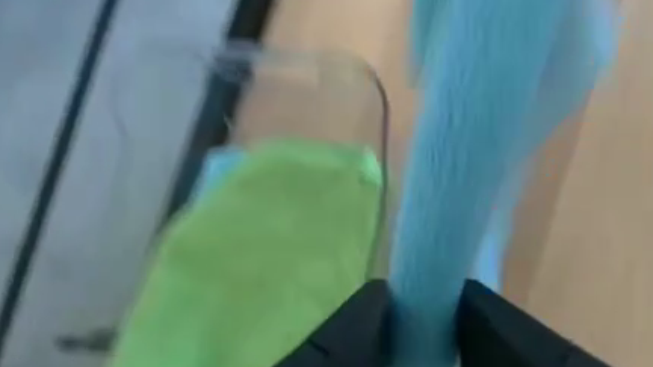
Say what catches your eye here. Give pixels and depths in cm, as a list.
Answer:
- lime green towel (248,252): 30.6 cm

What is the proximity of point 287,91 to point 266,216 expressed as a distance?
11.0cm

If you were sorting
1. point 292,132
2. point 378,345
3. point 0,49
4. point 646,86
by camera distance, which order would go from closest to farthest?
point 378,345 < point 646,86 < point 292,132 < point 0,49

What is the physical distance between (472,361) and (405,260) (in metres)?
0.025

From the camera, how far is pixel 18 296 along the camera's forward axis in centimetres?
162.8

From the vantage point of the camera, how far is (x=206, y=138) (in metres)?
0.374

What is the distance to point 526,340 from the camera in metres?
0.069

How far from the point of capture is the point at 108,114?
1.613 metres

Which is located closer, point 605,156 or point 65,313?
point 605,156

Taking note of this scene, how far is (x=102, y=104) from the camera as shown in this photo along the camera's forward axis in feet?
5.336

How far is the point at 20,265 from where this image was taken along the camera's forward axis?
1646 mm

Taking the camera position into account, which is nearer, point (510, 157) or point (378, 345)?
point (378, 345)

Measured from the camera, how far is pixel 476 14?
0.094 m

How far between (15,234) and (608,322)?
1.826m

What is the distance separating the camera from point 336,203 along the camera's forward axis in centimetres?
28.4

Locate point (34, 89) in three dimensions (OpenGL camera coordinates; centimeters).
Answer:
(-95.9, 30.5, -175.1)

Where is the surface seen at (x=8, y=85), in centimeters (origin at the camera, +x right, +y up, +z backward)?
(-107.0, 32.8, -180.5)

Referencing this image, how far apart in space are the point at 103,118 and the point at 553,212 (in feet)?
5.197
